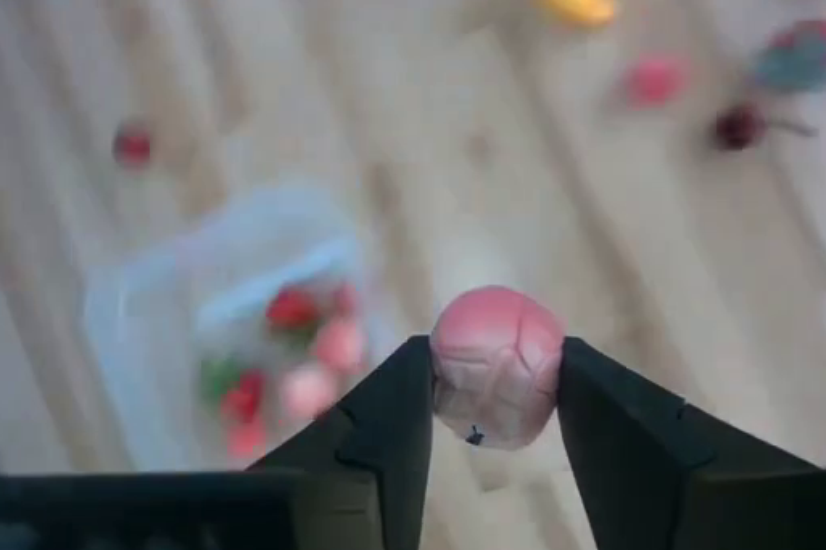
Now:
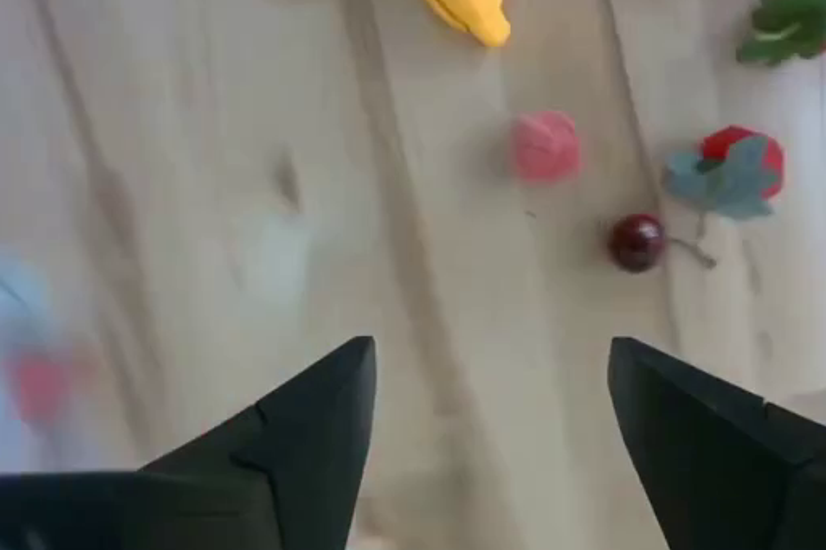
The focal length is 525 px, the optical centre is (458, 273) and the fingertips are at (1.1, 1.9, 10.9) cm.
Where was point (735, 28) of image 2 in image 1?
out of view
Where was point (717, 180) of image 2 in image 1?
[792, 66]
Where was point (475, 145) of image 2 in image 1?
[604, 91]
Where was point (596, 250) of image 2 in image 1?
[710, 141]
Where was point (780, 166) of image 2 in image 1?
out of view
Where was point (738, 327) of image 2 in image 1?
out of view
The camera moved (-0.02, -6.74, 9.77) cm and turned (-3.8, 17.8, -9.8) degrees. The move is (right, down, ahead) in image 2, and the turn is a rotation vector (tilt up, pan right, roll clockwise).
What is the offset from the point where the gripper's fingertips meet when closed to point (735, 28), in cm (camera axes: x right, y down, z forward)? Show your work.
Match in image 1: out of view, so can't triangulate
Depth ≈ 22.3 cm
Right of the camera ≈ 11.9 cm
Down from the camera ≈ -10.6 cm
From the fingertips = (right, down, depth) − fingertips = (11.9, -10.6, 22.3) − (1.1, 1.9, 10.9) = (10.8, -12.5, 11.4) cm
Would the fingertips close on that exact spot? no
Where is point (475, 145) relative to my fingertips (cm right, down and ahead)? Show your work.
Match in image 1: (604, 91)
Lens distortion: small
Corrected for the turn = (604, 91) rotated by (3.8, -17.8, 9.8) degrees = (470, 74)
Shift in y = 74 − 145 = -71 px
Pixels from centre = 74 − 273 = -199 px
Depth = (focal length × move down − pixels from centre × move ahead) / shift = (525 × (-6.74) − (-199) × 9.77) / (-71) = (-3538.5 − (-1944.23)) / (-71) = -1594.27 / (-71) = 22.5 cm
Right of the camera = (x − centre x) × depth / focal length = (475 − 458) × 22.5 / 525 = 0.7 cm
Down from the camera = (y − centre y) × depth / focal length = (145 − 273) × 22.5 / 525 = -5.5 cm
From the fingertips = (right, down, depth) − fingertips = (0.7, -5.5, 22.5) − (1.1, 1.9, 10.9) = (-0.4, -7.4, 11.6) cm
Would the fingertips close on that exact spot? no
